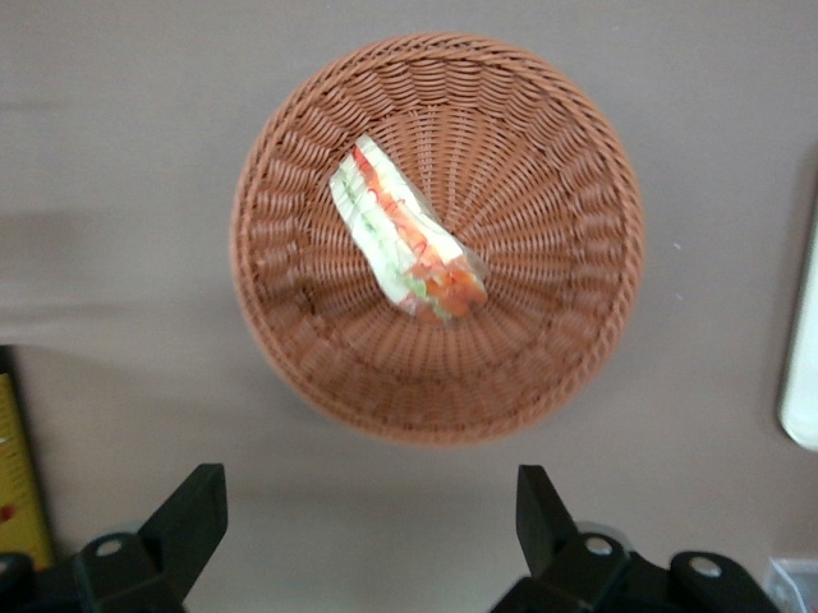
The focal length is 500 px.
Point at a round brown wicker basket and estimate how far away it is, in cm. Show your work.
Position in the image: (515, 158)
Opposite edges: (231, 239), (642, 239)
Size in pixels = 642 - 231 = 411 px
True size: about 28.7 cm
Depth = focal length * true size / size in pixels = 500 * 28.7 / 411 = 34.9 cm
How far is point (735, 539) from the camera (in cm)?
45.9
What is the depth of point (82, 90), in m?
0.38
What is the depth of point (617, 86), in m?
0.37
